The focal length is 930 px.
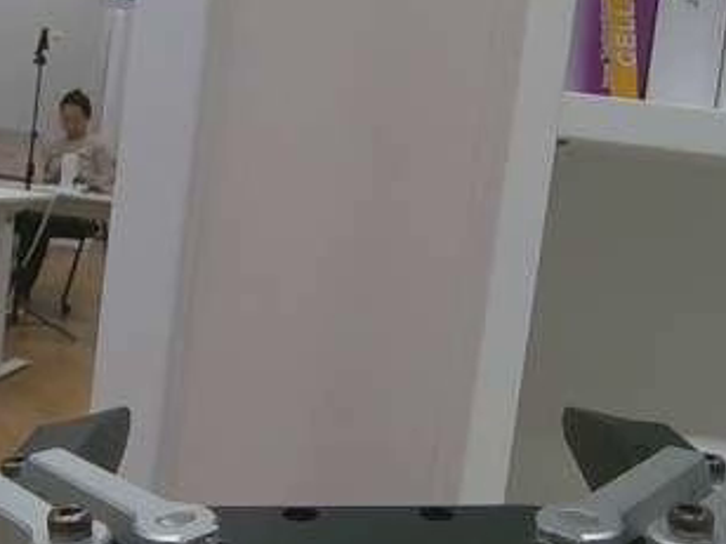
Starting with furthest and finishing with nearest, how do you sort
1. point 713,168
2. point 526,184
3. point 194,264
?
point 194,264 > point 713,168 > point 526,184

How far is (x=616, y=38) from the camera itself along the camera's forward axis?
16.61 inches

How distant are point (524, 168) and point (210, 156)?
0.317 meters

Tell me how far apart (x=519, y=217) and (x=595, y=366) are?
0.271 meters

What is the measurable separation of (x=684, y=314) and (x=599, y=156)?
11.7 centimetres

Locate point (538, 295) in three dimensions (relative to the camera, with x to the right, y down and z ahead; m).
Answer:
(0.113, 0.015, 0.614)

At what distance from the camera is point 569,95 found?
0.370 m

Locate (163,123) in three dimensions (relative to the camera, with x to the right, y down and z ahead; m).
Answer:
(-0.138, -0.102, 0.623)

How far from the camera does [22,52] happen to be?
5890mm

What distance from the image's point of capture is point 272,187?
0.635m

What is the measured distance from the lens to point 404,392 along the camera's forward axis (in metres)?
0.644

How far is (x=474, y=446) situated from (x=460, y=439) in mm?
244

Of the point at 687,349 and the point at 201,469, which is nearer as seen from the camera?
the point at 687,349

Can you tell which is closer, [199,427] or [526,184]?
[526,184]

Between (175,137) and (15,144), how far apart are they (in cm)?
387.9

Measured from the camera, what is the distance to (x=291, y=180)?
633 millimetres

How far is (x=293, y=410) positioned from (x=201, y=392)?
0.067 metres

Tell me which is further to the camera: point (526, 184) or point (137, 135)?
point (137, 135)

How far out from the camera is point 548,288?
2.012 ft

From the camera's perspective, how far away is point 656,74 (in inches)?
16.59

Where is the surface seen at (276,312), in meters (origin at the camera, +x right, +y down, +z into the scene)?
(-0.061, 0.027, 0.646)

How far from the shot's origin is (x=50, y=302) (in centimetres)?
484.5

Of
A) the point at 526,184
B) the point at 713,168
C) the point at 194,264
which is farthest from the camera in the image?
the point at 194,264
